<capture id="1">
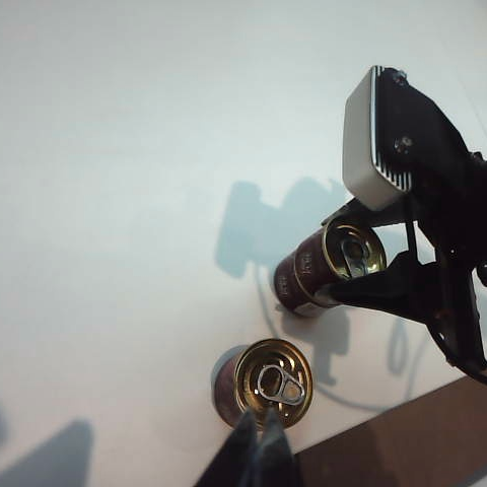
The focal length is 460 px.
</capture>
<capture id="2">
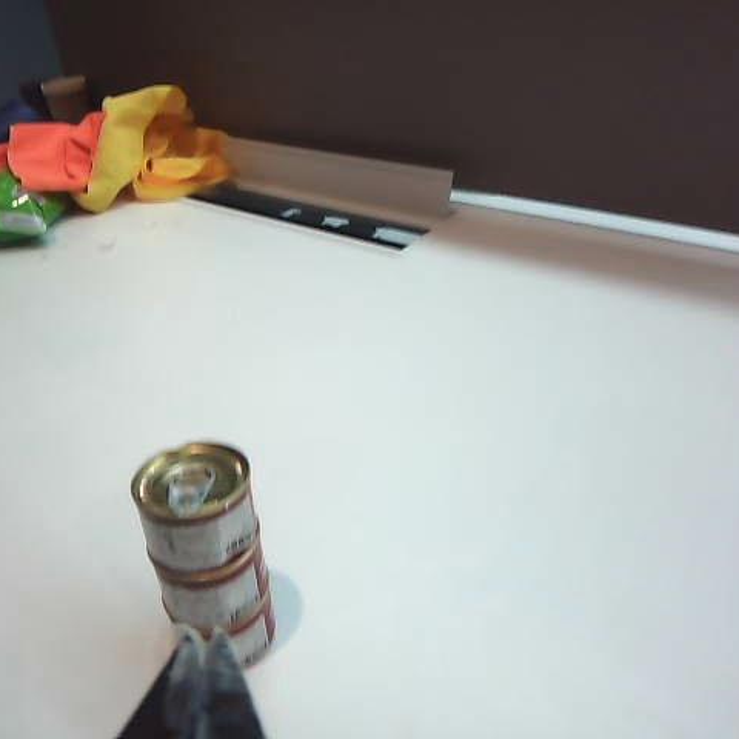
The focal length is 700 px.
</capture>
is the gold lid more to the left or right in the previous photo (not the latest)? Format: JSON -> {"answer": "right"}
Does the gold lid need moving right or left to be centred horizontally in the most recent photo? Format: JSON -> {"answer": "right"}
